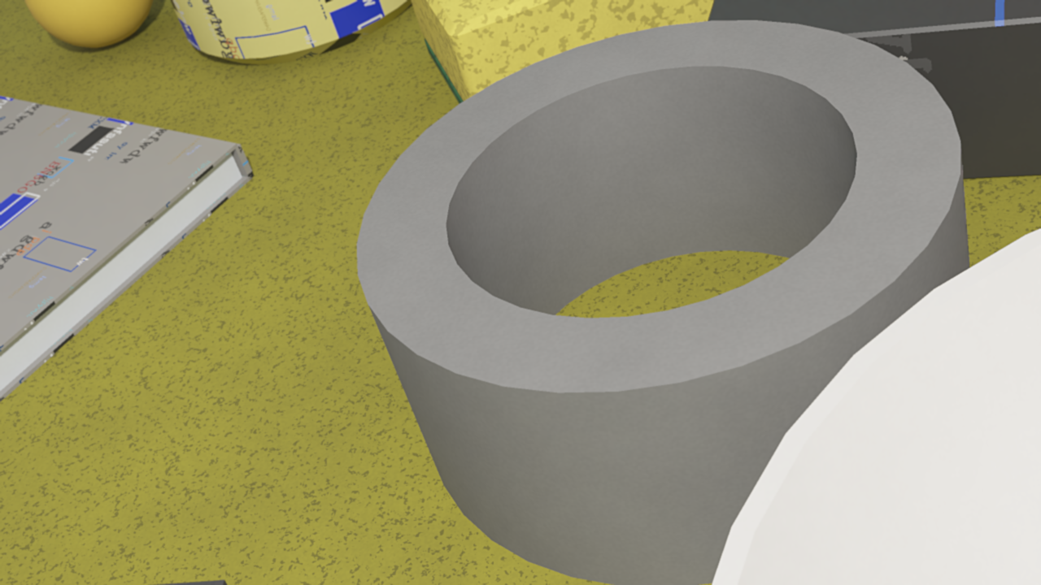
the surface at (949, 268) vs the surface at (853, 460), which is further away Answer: The surface at (949, 268)
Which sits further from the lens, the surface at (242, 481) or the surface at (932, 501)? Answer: The surface at (242, 481)
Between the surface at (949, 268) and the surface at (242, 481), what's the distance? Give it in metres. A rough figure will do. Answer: 0.15 m
